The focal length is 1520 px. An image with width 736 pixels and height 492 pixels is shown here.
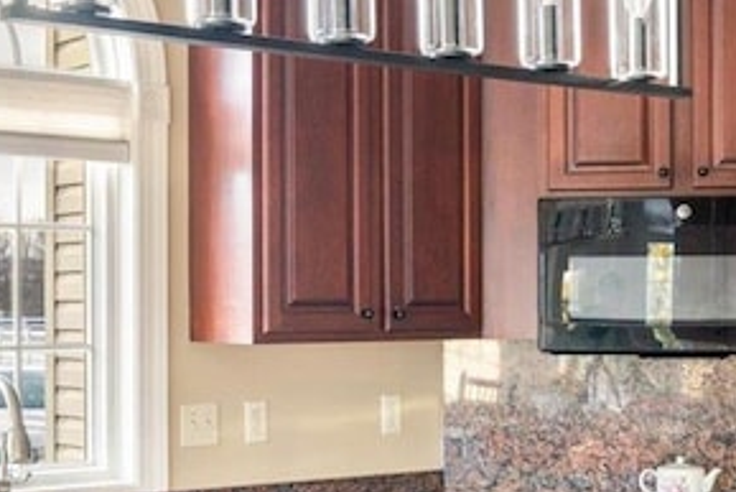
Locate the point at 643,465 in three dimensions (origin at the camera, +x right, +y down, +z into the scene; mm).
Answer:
(797, 636, 4428)

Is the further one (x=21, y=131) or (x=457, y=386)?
(x=457, y=386)

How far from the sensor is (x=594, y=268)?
413 centimetres

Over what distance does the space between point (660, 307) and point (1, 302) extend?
1729mm

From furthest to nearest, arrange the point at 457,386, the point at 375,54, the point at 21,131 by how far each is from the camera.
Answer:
the point at 457,386 > the point at 21,131 > the point at 375,54

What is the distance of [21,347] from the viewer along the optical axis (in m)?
3.80

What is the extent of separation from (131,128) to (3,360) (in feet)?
2.23

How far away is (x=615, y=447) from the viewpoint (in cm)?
445

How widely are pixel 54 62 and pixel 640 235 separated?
161cm

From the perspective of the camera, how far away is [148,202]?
154 inches

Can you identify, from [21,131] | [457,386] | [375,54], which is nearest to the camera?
[375,54]

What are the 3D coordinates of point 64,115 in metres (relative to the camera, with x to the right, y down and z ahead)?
(-0.76, -0.33, 3.80)

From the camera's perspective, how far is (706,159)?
13.5 ft

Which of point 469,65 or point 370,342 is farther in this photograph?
point 370,342

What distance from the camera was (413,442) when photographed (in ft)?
14.7

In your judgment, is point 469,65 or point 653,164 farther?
point 653,164

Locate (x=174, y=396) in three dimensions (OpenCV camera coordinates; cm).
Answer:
(-51, 40, 396)

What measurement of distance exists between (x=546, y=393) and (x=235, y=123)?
130cm

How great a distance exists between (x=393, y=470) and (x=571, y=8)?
248 centimetres

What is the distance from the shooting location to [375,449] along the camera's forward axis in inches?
173

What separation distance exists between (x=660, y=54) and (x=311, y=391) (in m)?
2.21

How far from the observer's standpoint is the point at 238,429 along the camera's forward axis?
161 inches

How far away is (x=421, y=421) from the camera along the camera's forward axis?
451 cm
